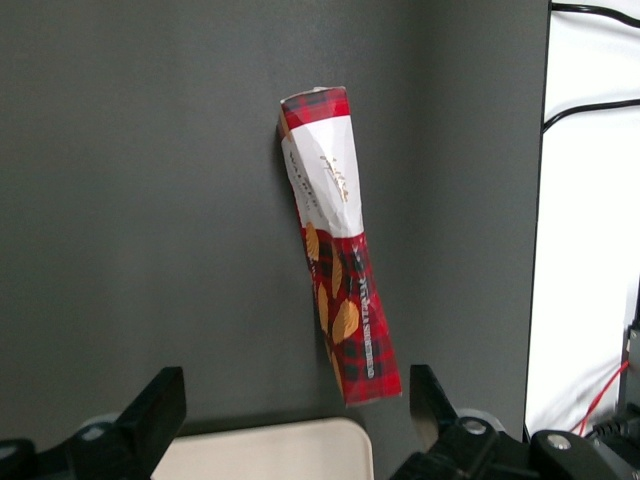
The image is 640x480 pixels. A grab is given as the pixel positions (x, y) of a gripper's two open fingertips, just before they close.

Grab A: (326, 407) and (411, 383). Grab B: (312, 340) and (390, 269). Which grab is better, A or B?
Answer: B

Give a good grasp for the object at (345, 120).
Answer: [[301, 259], [391, 244]]

